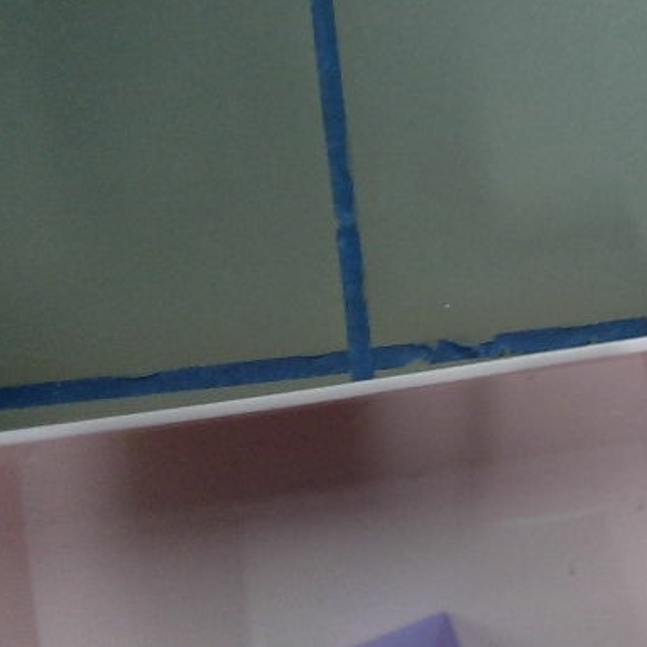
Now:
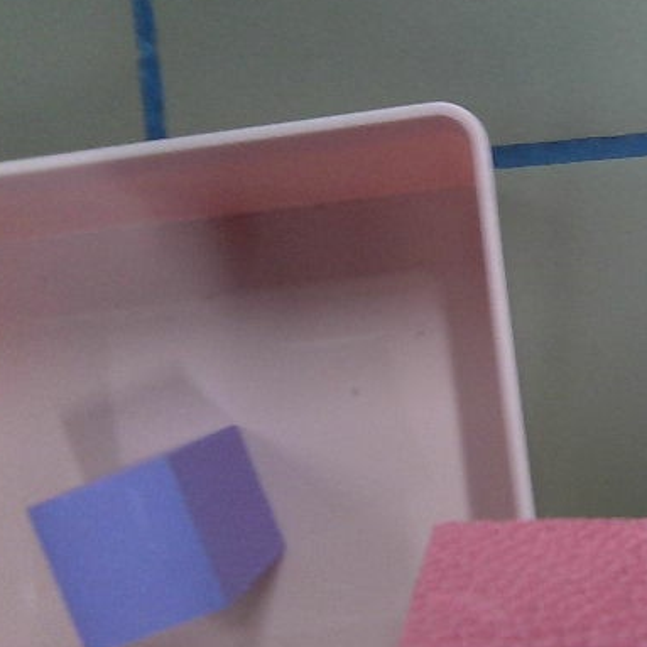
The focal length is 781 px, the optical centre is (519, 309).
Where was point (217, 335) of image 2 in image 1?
[424, 514]
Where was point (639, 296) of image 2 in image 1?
out of view
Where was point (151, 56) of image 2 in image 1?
[350, 226]
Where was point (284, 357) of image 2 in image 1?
[496, 536]
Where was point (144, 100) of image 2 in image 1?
[343, 271]
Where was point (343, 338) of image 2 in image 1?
[558, 515]
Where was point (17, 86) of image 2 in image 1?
[206, 258]
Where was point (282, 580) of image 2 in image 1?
out of view
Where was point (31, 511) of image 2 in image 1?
out of view
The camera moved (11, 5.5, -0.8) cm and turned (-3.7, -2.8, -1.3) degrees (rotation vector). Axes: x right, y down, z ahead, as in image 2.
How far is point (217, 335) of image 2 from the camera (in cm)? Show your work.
In image 1: (424, 514)
Lens distortion: small
With the camera's turn undone = (424, 514) rotated by (3.7, 2.8, 1.3) degrees = (460, 458)
Parallax in x = 460 - 217 = 243 px
Pixels from centre = 460 - 519 = -59 px
Depth = (focal length × move right - pixels from centre × move ahead) / parallax = (781 × 11 - (-59) × (-0.8)) / 243 = (8591 - 47.2) / 243 = 8543.8 / 243 = 35.2 cm
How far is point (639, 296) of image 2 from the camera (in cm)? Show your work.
In image 1: out of view, so can't triangulate
Depth by eye ≈ 34.2 cm
